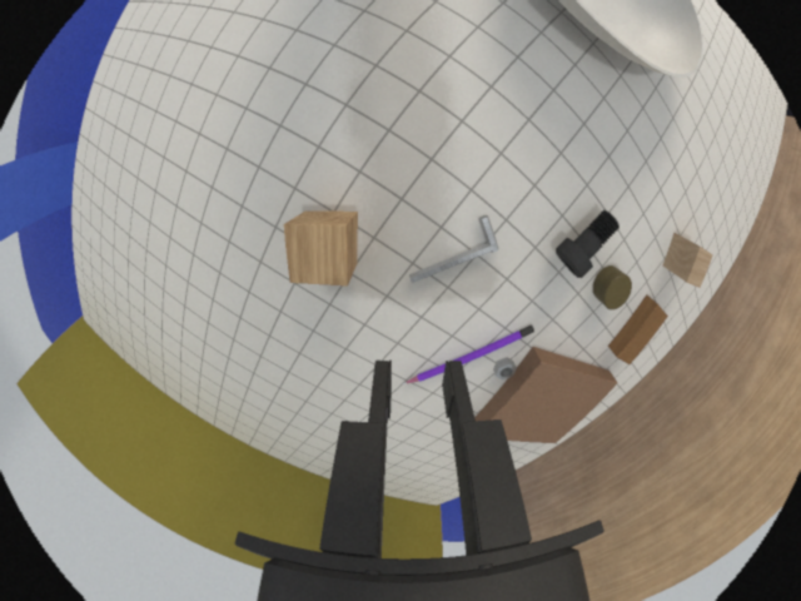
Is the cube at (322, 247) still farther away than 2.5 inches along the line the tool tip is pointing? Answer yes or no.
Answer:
No.
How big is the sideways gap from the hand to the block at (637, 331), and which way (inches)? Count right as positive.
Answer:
9.4
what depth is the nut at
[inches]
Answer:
9.8
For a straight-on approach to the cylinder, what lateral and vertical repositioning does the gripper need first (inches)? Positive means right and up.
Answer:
[6.7, 1.1]
